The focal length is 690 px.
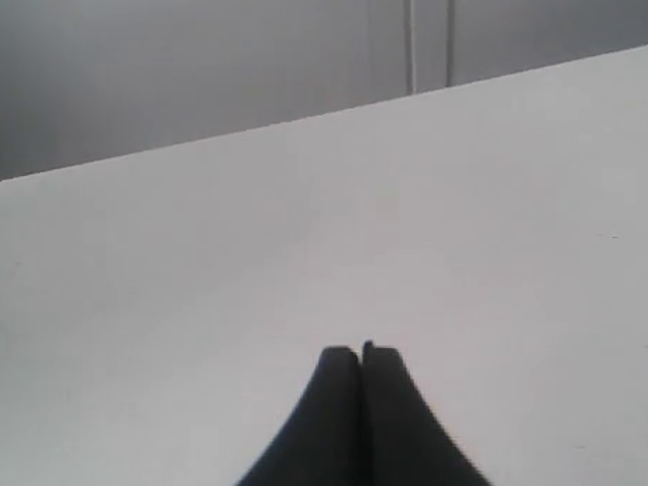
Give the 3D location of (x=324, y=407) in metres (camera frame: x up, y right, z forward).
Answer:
(-0.022, 0.000, 0.094)

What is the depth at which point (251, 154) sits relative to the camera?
583 millimetres

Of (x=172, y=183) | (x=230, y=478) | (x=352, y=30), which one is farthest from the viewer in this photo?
(x=352, y=30)

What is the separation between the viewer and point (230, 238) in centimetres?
51.3

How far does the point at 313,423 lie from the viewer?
9.1 centimetres

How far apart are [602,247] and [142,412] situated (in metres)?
0.310

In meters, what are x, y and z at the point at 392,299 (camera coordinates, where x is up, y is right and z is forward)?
(-0.037, 0.045, 0.452)

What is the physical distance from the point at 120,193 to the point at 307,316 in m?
0.212

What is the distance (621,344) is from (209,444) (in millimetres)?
244

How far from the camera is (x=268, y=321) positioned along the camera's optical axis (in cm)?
45.3

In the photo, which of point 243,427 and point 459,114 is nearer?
point 243,427

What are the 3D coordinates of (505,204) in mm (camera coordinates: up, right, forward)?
(28, 132, 499)

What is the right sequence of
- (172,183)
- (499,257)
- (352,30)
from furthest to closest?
(352,30) > (172,183) > (499,257)

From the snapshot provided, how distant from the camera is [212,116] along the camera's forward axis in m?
0.959

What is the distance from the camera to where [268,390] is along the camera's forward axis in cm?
41.7

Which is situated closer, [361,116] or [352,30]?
[361,116]

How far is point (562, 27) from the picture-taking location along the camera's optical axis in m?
0.917

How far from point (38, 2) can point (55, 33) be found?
4.1 centimetres

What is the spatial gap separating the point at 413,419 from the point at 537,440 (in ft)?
1.014

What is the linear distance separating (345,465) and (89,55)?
2.926ft

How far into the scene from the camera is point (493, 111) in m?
0.580

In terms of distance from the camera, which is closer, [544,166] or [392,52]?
[544,166]

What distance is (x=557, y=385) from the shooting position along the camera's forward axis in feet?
1.290
